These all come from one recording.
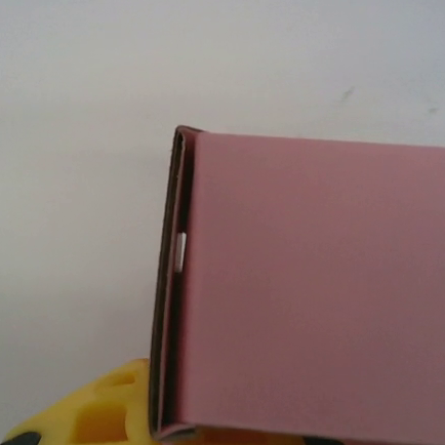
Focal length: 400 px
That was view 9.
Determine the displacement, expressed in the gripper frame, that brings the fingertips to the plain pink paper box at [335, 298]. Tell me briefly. Looks like 24 mm right, 36 mm up and 17 mm back.
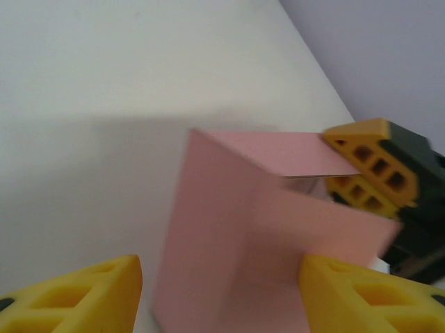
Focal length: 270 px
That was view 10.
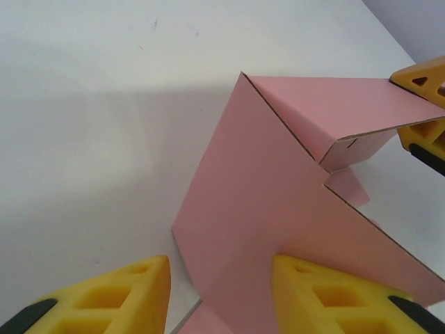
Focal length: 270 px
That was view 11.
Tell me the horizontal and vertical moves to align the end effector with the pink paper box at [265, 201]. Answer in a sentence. Move 13 mm right and 22 mm up to align with the pink paper box at [265, 201].
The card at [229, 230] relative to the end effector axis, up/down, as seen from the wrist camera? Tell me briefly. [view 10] Approximately 14 mm up.
